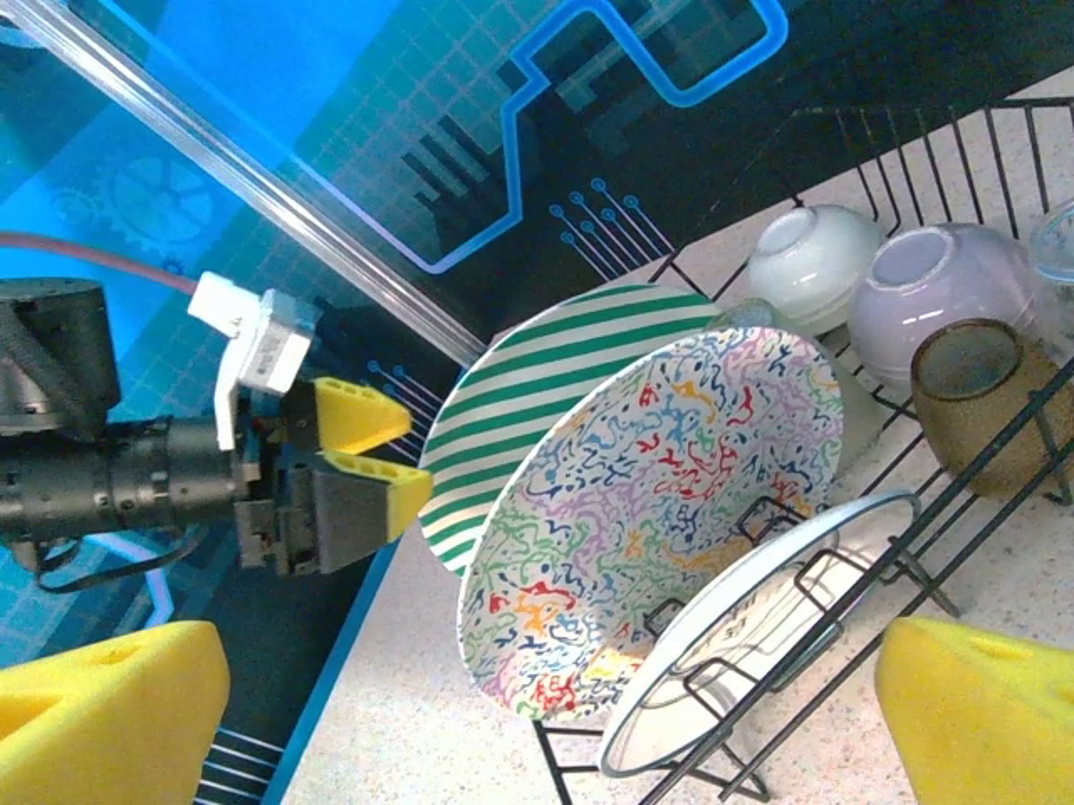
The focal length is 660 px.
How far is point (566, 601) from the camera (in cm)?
33.4
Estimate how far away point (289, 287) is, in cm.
94.8
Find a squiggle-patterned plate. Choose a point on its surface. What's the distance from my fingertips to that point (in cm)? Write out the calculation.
Where the fingertips would meet: pixel (549, 653), depth ≈ 9.3 cm
Squiggle-patterned plate: pixel (613, 524), depth ≈ 32.5 cm
Forward = object depth − fingertip depth = 32.5 − 9.3 = 23.2 cm
Right of the fingertips ≈ 3.5 cm
Down from the fingertips ≈ 2.2 cm
Distance = √(forward² + right² + down²) = √(23.2² + 3.5² + 2.2²) = 23.6 cm
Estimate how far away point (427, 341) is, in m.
1.085
